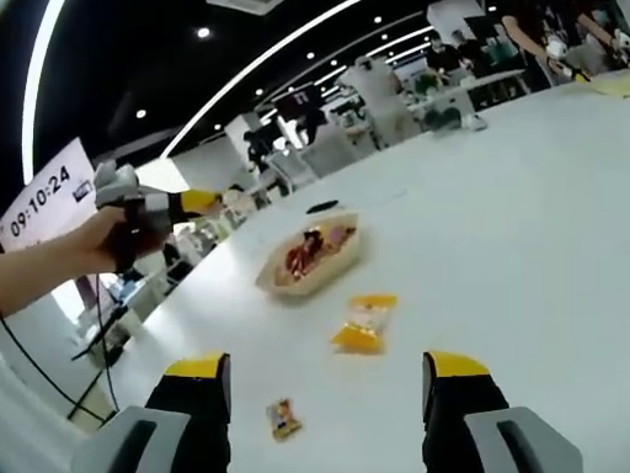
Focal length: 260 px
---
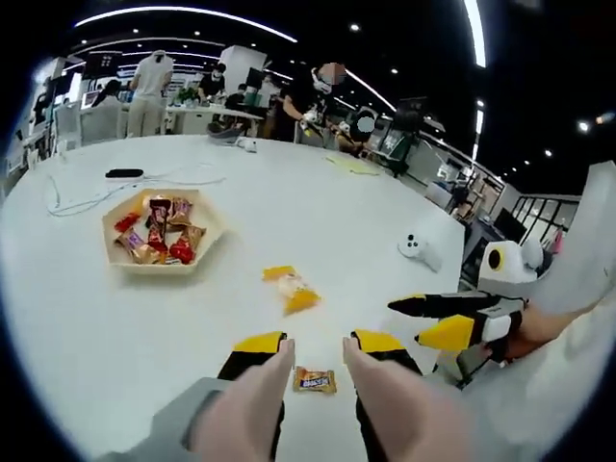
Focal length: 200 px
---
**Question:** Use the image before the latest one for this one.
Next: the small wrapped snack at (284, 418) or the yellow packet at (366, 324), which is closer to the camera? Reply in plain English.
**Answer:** The small wrapped snack is in front.

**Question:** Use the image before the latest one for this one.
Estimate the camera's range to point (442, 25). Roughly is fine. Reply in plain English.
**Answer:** Somewhere near 11 ft.

